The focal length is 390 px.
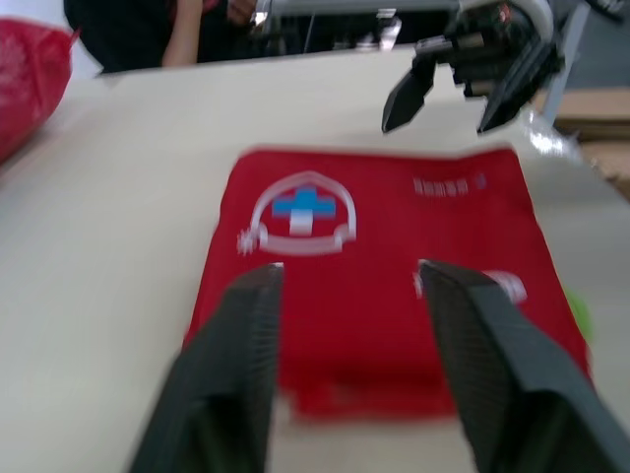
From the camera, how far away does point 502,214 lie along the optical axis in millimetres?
219

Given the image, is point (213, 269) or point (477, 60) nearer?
point (213, 269)

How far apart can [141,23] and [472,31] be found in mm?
806

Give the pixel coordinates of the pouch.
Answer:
(374, 257)

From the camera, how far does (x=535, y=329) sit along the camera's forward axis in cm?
6.3

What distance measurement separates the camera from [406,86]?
296 mm

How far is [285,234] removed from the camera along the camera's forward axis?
211 millimetres

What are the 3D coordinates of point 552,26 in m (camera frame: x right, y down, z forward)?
(0.152, -0.137, 0.248)

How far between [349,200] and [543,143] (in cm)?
25.2

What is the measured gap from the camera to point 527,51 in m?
0.235

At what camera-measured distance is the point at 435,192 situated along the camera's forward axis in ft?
0.770

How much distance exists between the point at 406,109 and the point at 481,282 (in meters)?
0.253

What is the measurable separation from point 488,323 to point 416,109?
276 millimetres

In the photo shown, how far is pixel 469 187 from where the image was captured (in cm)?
23.6

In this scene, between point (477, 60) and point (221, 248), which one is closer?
point (221, 248)

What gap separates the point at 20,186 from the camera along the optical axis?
383mm

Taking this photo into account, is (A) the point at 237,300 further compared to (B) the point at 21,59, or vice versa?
(B) the point at 21,59

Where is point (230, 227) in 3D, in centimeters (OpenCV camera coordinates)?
(-4.9, -0.6, 21.7)
